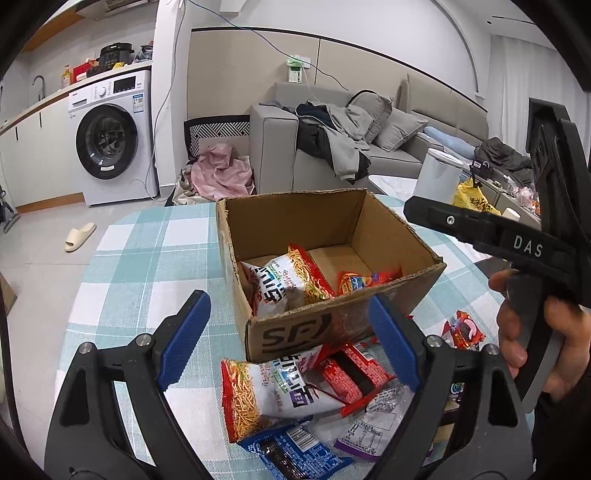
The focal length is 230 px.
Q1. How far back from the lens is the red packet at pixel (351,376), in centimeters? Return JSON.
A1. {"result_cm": 15.9}

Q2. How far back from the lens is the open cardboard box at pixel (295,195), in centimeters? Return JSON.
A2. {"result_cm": 26.4}

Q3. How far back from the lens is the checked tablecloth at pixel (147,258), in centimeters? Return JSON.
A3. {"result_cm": 29.2}

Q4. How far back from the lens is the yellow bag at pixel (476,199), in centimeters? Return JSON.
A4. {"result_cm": 65.8}

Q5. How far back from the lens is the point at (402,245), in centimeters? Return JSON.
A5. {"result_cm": 24.3}

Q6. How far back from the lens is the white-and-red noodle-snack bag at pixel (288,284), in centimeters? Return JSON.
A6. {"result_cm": 21.4}

